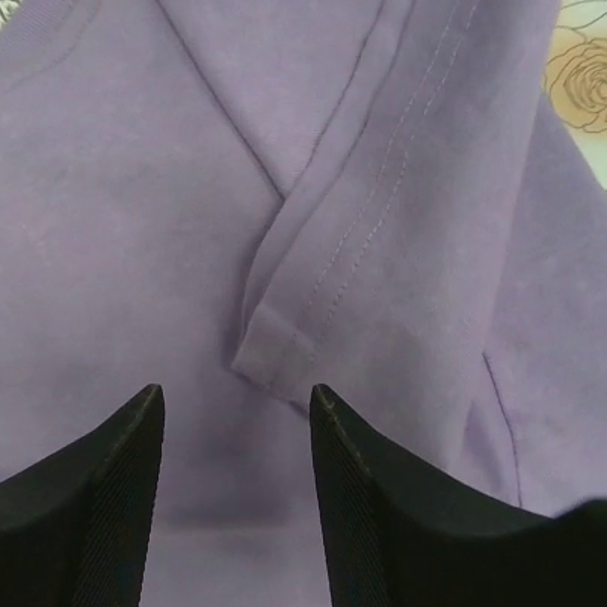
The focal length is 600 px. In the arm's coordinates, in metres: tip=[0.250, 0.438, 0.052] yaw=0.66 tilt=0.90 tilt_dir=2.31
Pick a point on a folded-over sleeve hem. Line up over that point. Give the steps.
Folded-over sleeve hem: pixel (338, 272)
Where the gripper would land: (247, 387)
Gap right in the picture: about 0.027 m
Gap up in the picture: about 0.033 m
Picture right, in the arm's axes = (cos(yaw), sin(yaw)) = (cos(0.66), sin(0.66)) = (0.790, 0.613)
Picture up, in the arm's axes = (-sin(yaw), cos(yaw)) = (-0.613, 0.790)
Move = gap right * picture right + gap up * picture up = 0.027 * (0.790, 0.613) + 0.033 * (-0.613, 0.790) = (0.001, 0.043) m
Goal = tip + move = (0.250, 0.438) + (0.001, 0.043) = (0.251, 0.481) m
Length of the move = sqrt(0.001^2 + 0.043^2) = 0.043 m
Lined up already (within 0.02 m)? 0.043 >= 0.02, so no
